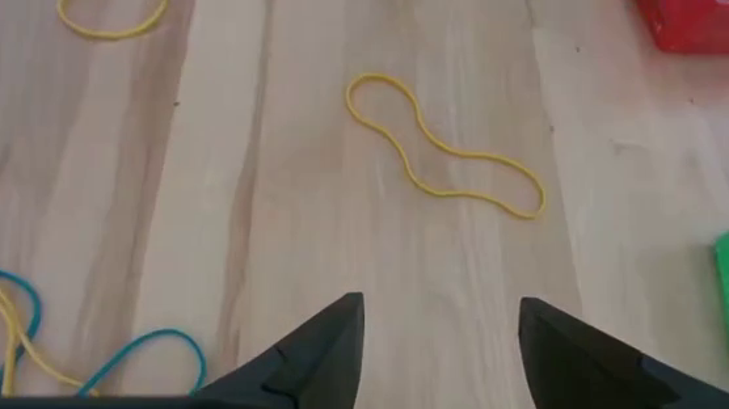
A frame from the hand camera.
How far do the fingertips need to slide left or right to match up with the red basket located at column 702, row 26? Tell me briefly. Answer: Something like 21.3 cm to the right.
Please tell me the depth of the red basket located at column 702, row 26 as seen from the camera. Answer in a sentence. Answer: It's 31.9 cm away.
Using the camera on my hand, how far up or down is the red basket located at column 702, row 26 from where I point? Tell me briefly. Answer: Looks like 9.4 cm up.
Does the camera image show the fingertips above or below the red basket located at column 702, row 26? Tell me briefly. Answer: The fingertips appear below the red basket located at column 702, row 26 in the camera image.
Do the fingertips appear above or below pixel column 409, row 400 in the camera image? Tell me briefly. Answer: In the camera image, the fingertips are above pixel column 409, row 400.
